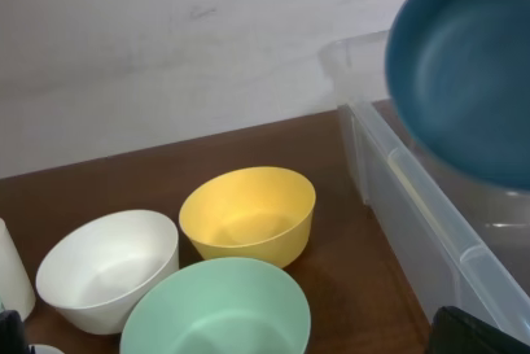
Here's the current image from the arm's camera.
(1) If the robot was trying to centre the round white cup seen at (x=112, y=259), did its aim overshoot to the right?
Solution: yes
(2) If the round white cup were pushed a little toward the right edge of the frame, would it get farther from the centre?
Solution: no
